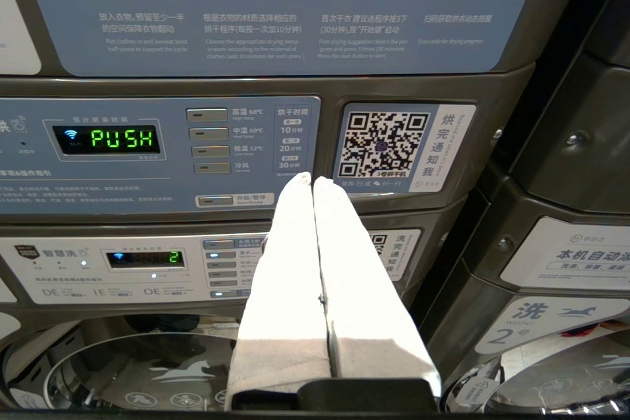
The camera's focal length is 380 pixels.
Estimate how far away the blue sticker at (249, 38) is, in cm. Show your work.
Actual span ~ 28.3 cm
Edges: (51, 38), (508, 38)
Apparent span = 508 - 51 = 457 px
Depth = focal length * actual span / apparent span = 380 * 28.3 / 457 = 23.5 cm
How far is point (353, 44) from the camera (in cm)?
23.6
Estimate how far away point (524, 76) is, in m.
0.284
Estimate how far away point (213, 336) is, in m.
0.507
